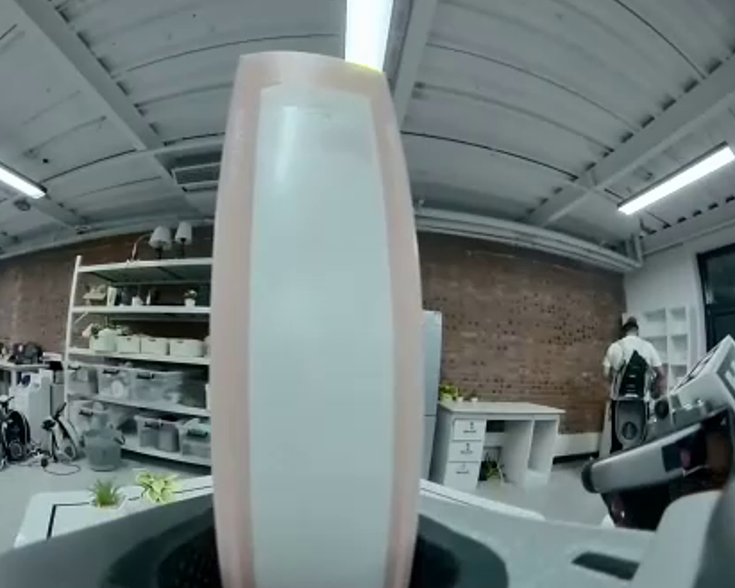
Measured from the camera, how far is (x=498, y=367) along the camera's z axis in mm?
2976

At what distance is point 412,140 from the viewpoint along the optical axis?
2343 millimetres

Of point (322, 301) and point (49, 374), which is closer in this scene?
point (322, 301)

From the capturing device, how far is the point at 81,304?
2003 mm

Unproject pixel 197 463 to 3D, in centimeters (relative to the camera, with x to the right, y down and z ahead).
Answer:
(-131.6, 132.9, 157.4)

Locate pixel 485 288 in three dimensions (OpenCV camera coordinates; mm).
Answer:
(1359, -91, 3174)

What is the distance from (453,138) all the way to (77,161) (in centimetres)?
358.0

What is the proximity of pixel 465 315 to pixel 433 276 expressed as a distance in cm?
55.5

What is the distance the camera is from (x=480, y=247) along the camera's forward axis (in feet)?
10.816

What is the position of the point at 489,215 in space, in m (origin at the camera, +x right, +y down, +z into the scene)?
(1.535, -1.011, 3.469)

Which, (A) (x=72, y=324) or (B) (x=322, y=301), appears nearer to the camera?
(B) (x=322, y=301)

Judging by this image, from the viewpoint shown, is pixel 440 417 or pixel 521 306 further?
pixel 521 306

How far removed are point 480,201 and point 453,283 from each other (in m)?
1.026

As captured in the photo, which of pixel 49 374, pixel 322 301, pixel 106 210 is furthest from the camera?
pixel 106 210

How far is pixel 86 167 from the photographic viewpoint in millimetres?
1833

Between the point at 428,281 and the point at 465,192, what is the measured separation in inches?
42.58

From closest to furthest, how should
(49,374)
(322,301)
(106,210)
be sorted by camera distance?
(322,301)
(49,374)
(106,210)

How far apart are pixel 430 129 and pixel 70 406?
416.2 cm

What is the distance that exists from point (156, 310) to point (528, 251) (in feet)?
13.807

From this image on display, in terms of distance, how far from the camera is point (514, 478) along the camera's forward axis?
2.305m

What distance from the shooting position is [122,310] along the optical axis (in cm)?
184.9

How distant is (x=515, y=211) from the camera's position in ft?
10.907

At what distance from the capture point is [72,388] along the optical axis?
1.495 metres
